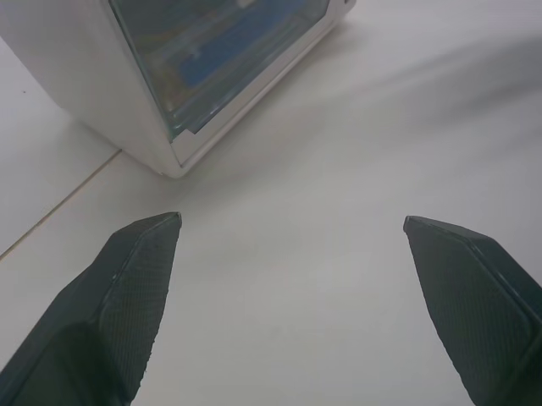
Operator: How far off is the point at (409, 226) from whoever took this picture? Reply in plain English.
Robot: Roughly 0.103 meters from the viewpoint.
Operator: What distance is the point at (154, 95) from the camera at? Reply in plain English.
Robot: 0.231 meters or so.
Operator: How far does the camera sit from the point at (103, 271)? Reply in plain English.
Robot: I'd say 0.065 meters.
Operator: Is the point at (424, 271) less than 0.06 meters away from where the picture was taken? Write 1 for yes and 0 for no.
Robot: 0
